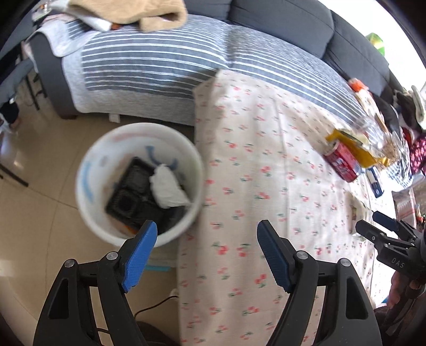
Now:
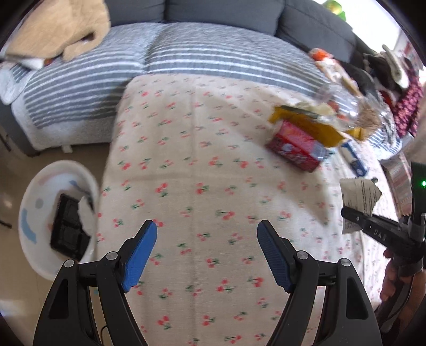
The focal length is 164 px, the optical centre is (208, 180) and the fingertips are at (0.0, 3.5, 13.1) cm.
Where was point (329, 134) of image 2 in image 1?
[365, 157]
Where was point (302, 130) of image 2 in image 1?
[349, 150]
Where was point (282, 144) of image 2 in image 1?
[337, 158]
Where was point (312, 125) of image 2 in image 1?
[356, 149]
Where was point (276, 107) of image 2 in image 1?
[334, 130]
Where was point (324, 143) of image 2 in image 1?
[361, 163]
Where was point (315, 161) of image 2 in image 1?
[354, 175]
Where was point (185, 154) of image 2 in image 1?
[278, 148]
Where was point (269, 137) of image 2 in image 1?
[328, 151]
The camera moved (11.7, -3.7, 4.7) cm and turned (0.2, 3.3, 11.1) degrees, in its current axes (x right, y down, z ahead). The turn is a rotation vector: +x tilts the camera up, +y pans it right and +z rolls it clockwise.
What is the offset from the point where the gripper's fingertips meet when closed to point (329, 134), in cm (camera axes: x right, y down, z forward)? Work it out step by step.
Match in image 1: (365, 157)
Lens distortion: too large to triangulate
Estimated depth ≈ 17.7 cm
Right of the camera ≈ 17.0 cm
Down from the camera ≈ -6.4 cm
From the fingertips = (right, down, depth) - fingertips = (17.0, -6.4, 17.7) - (0.0, 3.5, 13.1) = (17.0, -9.9, 4.6) cm
Between the fingers? no
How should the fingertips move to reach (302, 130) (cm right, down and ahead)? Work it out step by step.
Match in image 1: (349, 150)
Lens distortion: too large to triangulate
Estimated depth ≈ 20.0 cm
Right of the camera ≈ 13.6 cm
Down from the camera ≈ -7.2 cm
From the fingertips = (right, down, depth) - fingertips = (13.6, -7.2, 20.0) - (0.0, 3.5, 13.1) = (13.6, -10.7, 6.9) cm
Between the fingers? no
